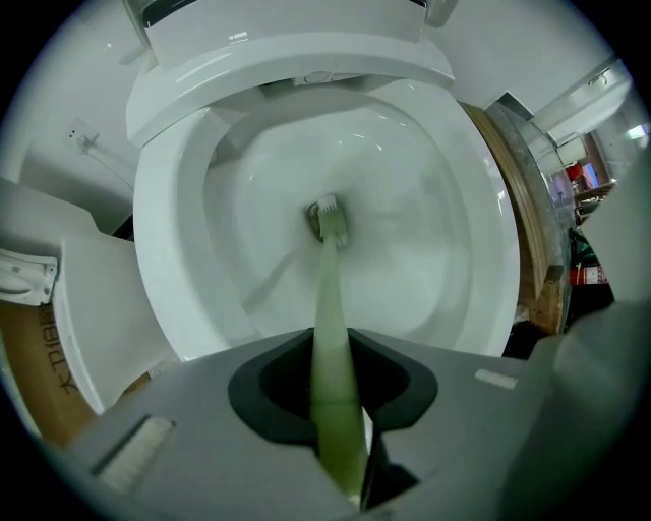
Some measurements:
Is it the case that the toilet bowl seen at x=448, y=274 lies farther from the camera than the point at x=218, y=312?
Answer:
Yes
Which is the more distant of the point at x=329, y=151 and the point at x=237, y=158?
Answer:
The point at x=329, y=151 is farther.
Tell me the distance from the viewpoint to the point at x=235, y=165. Answer in mm.
Answer:
Roughly 175 millimetres.
distance from camera to the point at x=452, y=276, in mm?
Answer:
Roughly 165 millimetres from the viewpoint.
